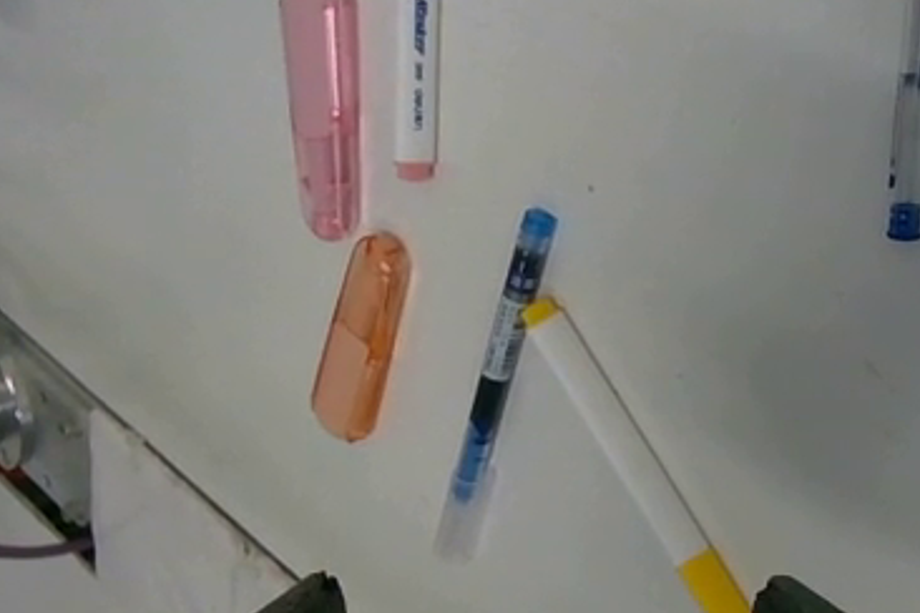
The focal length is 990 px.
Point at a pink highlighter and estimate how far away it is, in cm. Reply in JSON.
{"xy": [315, 6], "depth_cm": 31.4}
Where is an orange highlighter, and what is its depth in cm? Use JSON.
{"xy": [350, 388], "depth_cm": 36.7}
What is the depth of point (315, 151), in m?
0.336
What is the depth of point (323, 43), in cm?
31.8
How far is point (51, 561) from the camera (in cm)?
61.9
